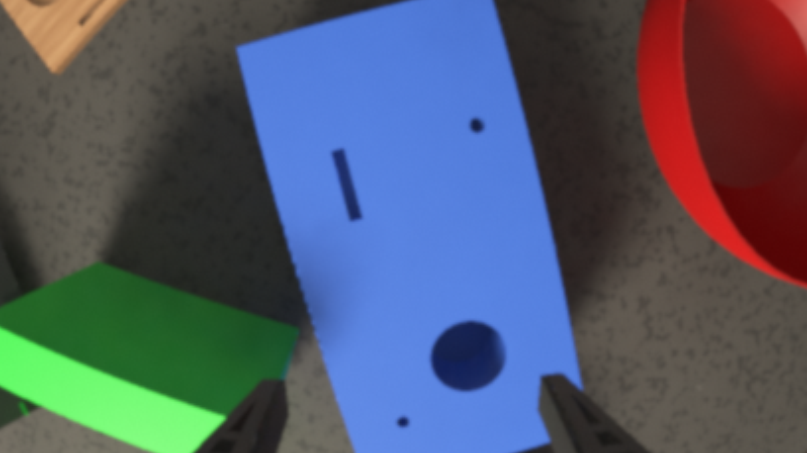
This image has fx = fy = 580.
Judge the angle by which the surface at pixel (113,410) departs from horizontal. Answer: 0°.
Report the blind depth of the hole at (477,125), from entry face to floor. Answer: 0.7 cm.
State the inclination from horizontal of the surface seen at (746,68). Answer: 0°.
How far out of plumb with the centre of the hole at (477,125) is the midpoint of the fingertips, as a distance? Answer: 7.6 cm.
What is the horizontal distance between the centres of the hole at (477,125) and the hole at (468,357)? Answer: 9.9 cm.
